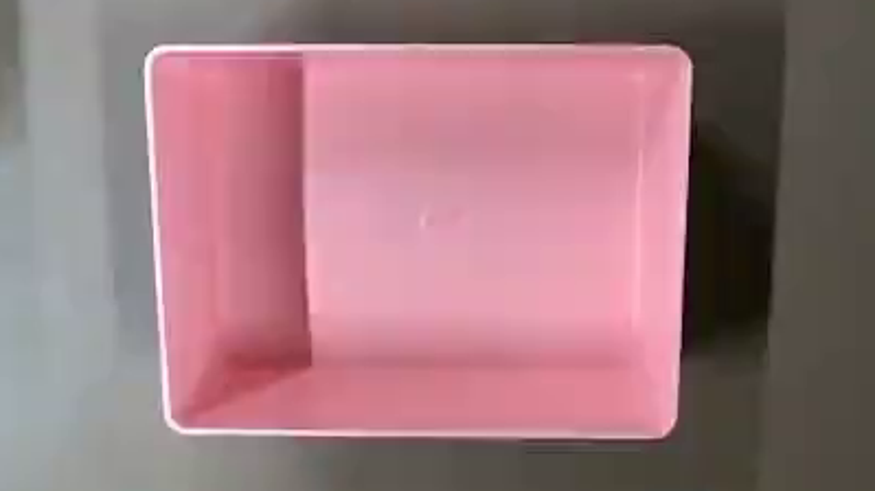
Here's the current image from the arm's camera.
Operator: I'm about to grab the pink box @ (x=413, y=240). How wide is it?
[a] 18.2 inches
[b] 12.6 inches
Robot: b
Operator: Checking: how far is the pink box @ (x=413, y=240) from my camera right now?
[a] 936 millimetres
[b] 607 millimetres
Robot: b
